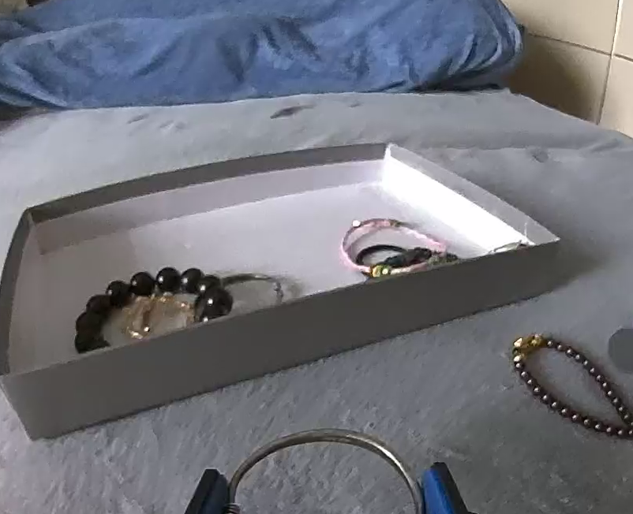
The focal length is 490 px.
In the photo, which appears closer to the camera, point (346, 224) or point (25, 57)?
point (346, 224)

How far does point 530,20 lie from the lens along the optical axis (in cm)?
161.2

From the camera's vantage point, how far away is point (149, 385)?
177 mm

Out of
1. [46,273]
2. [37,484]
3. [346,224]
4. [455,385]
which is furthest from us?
[346,224]

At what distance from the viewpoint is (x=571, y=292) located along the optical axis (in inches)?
10.91

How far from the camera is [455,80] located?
40.15 inches

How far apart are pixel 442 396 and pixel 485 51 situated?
39.28 inches

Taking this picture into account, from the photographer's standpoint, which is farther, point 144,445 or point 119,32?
point 119,32

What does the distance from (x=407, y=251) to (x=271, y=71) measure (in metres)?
0.782

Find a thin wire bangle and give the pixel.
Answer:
[326,508]

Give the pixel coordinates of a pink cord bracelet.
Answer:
(391, 239)

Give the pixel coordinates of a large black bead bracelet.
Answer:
(151,306)

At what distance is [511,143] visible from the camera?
62.7 centimetres

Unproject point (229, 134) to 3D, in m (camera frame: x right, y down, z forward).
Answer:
(-0.105, -0.152, 0.576)

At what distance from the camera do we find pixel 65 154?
0.547 meters

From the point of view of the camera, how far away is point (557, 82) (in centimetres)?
155.5

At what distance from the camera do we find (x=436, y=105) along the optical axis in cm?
84.1

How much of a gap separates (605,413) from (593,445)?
0.025m

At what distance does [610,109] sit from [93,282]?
162.9cm

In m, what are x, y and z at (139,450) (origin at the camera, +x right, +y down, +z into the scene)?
(-0.068, 0.070, 0.164)
